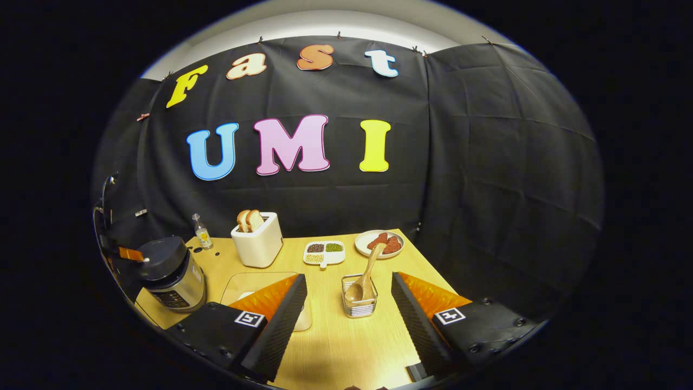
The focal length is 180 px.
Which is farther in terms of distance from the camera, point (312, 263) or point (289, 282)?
point (312, 263)

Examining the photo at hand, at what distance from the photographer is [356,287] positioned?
1.187ft

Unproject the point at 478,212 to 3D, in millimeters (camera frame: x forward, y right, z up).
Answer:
(651, 633, -68)

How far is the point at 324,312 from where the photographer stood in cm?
35.4

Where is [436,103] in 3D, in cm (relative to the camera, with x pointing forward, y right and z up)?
(77.2, 53.4, 64.8)

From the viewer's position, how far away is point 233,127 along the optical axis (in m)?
0.64

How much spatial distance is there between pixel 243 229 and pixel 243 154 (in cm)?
42.8

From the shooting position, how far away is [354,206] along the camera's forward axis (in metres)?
0.90

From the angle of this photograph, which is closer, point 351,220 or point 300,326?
point 300,326

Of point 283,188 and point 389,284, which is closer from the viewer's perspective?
point 389,284

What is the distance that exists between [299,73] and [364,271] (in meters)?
1.05

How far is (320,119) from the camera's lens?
738 millimetres

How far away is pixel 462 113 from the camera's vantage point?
640mm

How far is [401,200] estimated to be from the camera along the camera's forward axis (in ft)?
3.14

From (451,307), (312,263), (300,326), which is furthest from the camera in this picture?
(312,263)

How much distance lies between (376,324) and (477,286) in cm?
70.1

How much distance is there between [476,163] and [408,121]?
0.45 meters

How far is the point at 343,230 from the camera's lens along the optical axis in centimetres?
92.4

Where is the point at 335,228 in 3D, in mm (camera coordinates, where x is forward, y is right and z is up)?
(910, -57, -170)

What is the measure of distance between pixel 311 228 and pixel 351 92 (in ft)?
2.73

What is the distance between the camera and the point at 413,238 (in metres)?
1.06

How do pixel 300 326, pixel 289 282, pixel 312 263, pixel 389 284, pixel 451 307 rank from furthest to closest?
pixel 312 263
pixel 389 284
pixel 300 326
pixel 289 282
pixel 451 307

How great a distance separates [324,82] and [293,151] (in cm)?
44.5
